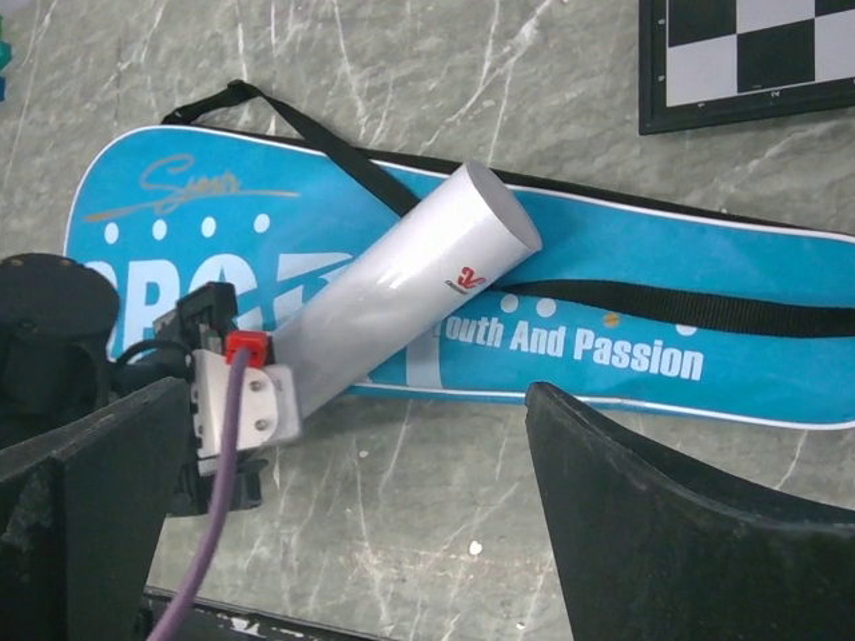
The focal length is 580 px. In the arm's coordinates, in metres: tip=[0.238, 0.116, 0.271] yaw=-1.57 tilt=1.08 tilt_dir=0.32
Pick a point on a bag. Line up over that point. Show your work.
Bag: pixel (735, 361)
Spot straight below the gripper: (581, 389)
Offset right in the image ≈ 0.086 m
Offset up in the image ≈ 0.015 m
Image right, in the arm's axes = (cos(yaw), sin(yaw)) = (cos(-1.57), sin(-1.57)) = (0.001, -1.000)
Image up, in the arm's axes = (-sin(yaw), cos(yaw)) = (1.000, 0.001)
Move = offset right × image right + offset up × image up = 0.086 × (0.001, -1.000) + 0.015 × (1.000, 0.001) = (0.015, -0.086) m
Goal = tip + move = (0.238, 0.116) + (0.015, -0.086) = (0.253, 0.030) m
Length of the move = √(0.015² + (-0.086)²) = 0.087 m
Lined up already (within 0.02 m)? 0.087 ≥ 0.02, so no
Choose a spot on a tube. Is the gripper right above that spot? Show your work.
Tube: pixel (408, 287)
Spot straight below the gripper: (581, 389)
Offset right in the image ≈ -0.073 m
Offset up in the image ≈ 0.059 m
Image right, in the arm's axes = (cos(yaw), sin(yaw)) = (cos(-1.57), sin(-1.57)) = (0.001, -1.000)
Image up, in the arm's axes = (-sin(yaw), cos(yaw)) = (1.000, 0.001)
Move = offset right × image right + offset up × image up = -0.073 × (0.001, -1.000) + 0.059 × (1.000, 0.001) = (0.059, 0.073) m
Goal = tip + move = (0.238, 0.116) + (0.059, 0.073) = (0.297, 0.189) m
Length of the move = √(0.059² + 0.073²) = 0.094 m
Lined up (within 0.02 m)? 0.094 ≥ 0.02, so no
